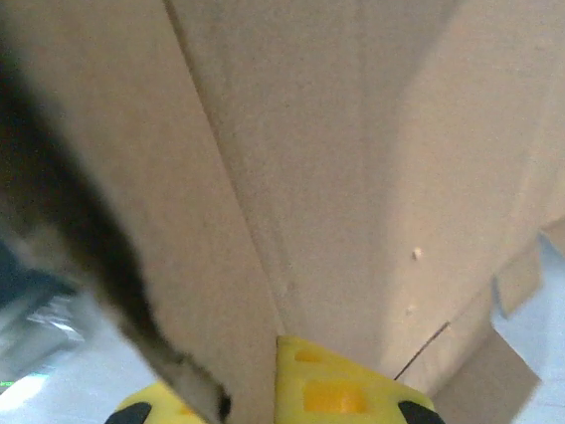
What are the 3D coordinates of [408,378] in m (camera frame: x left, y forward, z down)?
(-0.081, 0.252, 0.107)

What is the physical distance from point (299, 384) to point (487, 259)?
0.719 feet

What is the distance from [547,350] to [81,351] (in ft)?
1.23

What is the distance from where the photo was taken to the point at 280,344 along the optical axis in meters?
0.09

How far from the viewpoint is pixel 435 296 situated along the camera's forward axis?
225 mm

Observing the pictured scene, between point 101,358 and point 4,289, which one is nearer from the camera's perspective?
point 4,289

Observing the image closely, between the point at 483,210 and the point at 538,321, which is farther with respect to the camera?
the point at 538,321

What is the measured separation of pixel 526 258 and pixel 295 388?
282mm

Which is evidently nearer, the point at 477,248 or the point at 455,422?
the point at 477,248

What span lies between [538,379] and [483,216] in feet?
0.54

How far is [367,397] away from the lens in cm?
6.6

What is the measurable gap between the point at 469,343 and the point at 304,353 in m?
0.25

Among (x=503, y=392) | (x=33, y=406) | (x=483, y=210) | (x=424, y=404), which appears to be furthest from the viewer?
(x=33, y=406)

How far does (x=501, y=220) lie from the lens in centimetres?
23.5

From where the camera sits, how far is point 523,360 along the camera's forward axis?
0.29m

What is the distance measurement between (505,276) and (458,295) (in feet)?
0.20

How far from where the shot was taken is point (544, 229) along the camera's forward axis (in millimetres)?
288

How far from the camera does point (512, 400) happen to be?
0.924ft

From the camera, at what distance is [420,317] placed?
225 mm

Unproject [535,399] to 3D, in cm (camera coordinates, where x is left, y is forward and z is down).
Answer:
(-18.8, 29.2, 13.9)

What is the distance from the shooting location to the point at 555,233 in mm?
294

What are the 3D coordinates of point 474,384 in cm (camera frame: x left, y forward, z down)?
(-14.0, 28.6, 12.6)

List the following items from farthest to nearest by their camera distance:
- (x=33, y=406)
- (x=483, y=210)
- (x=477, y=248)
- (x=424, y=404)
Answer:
(x=33, y=406), (x=477, y=248), (x=483, y=210), (x=424, y=404)
